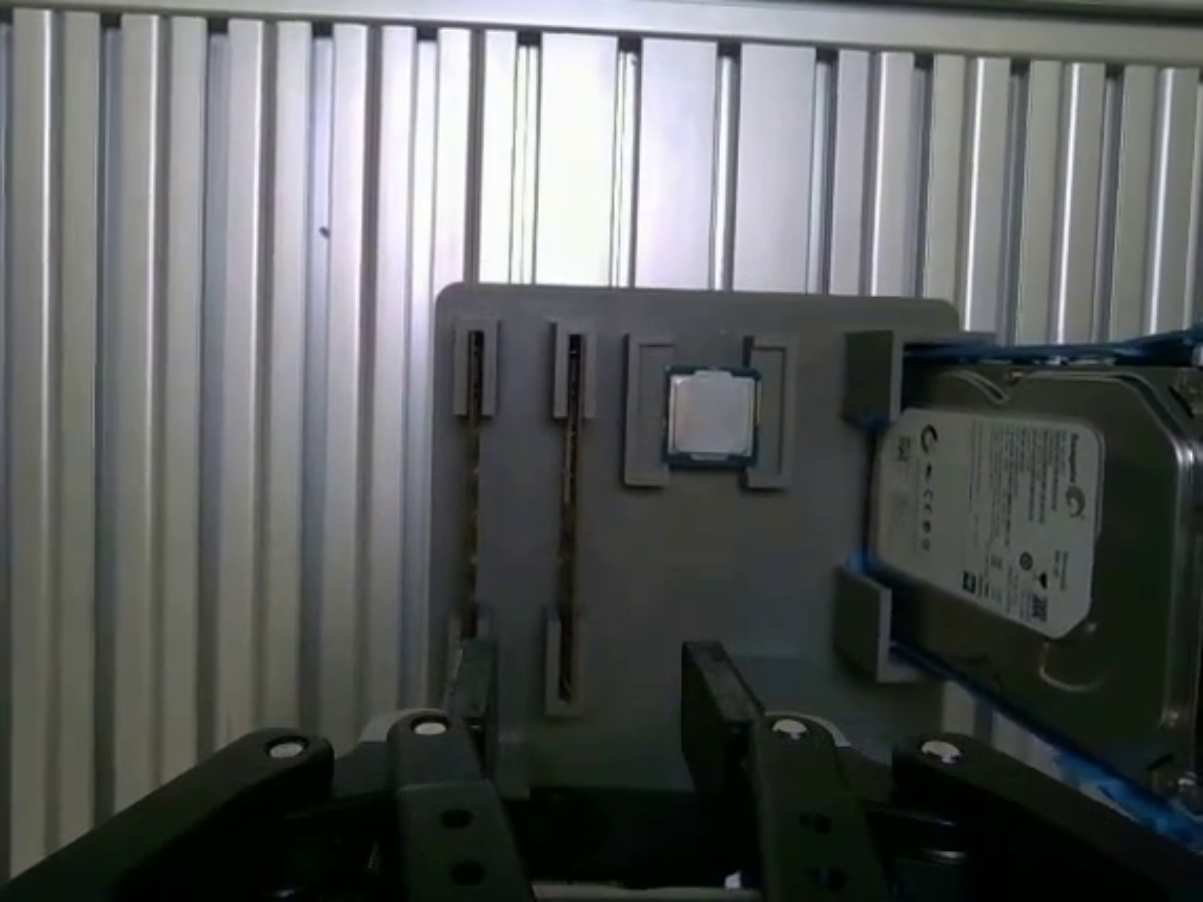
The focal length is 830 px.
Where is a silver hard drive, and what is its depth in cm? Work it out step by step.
Location: (993, 526)
Edge pixels: (1036, 366), (1036, 730)
Apparent span = 730 - 366 = 364 px
True span ≈ 10.1 cm
Depth = focal length * true span / apparent span = 830 * 10.1 / 364 = 23.0 cm
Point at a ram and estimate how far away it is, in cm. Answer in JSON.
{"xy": [571, 526], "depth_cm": 31.8}
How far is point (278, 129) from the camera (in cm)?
31.7
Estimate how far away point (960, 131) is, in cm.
33.0
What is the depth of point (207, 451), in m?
0.322
